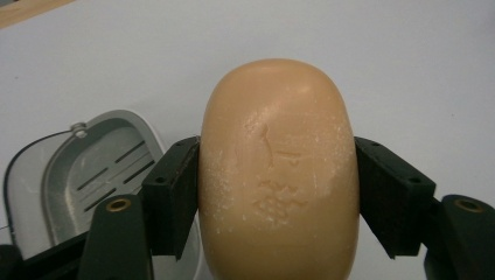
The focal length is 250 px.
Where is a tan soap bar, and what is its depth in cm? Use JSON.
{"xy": [279, 188], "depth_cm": 7.2}
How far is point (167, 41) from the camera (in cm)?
26.0
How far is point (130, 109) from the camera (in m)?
0.226
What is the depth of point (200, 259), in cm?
11.7
